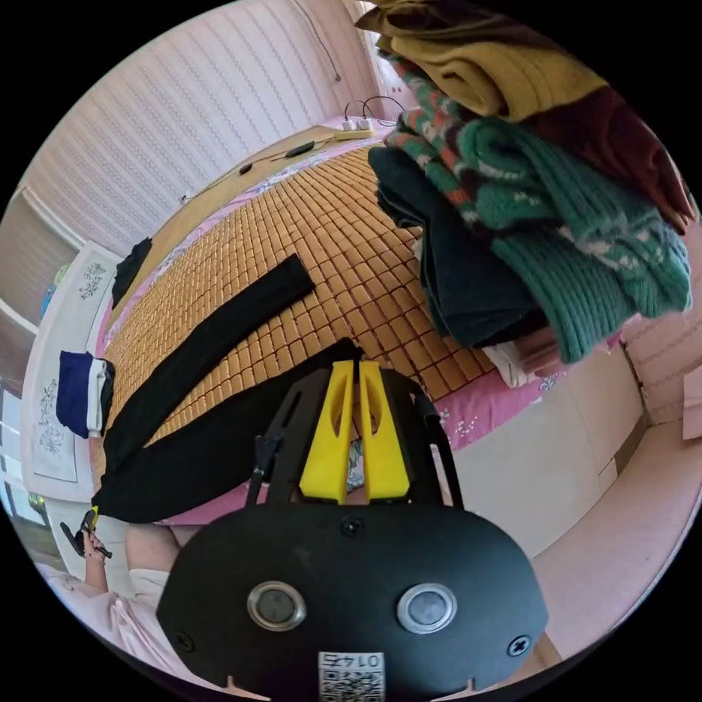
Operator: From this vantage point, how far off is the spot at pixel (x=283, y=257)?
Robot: That's 40.0 centimeters.
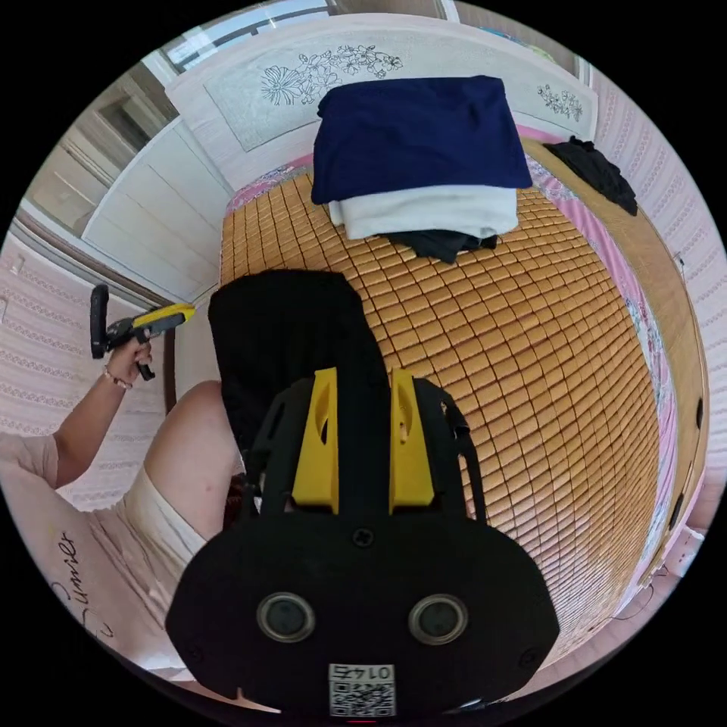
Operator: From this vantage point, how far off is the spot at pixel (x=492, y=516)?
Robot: That's 23.1 centimeters.
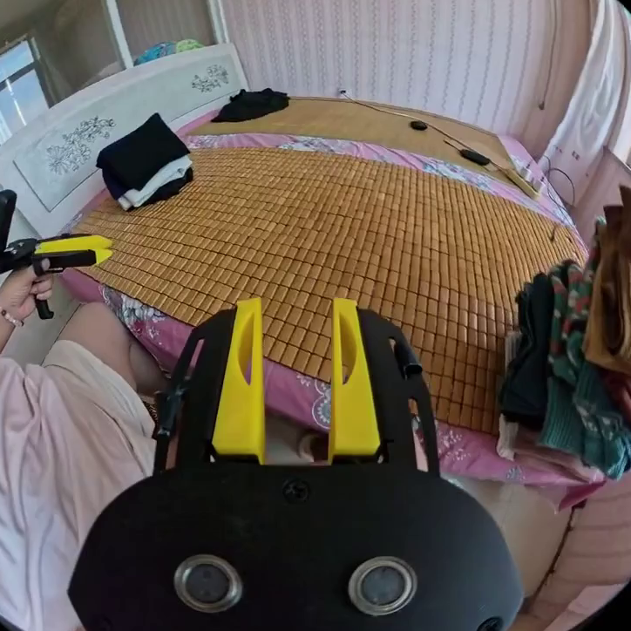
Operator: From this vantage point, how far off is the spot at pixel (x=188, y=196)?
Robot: That's 75.9 centimeters.
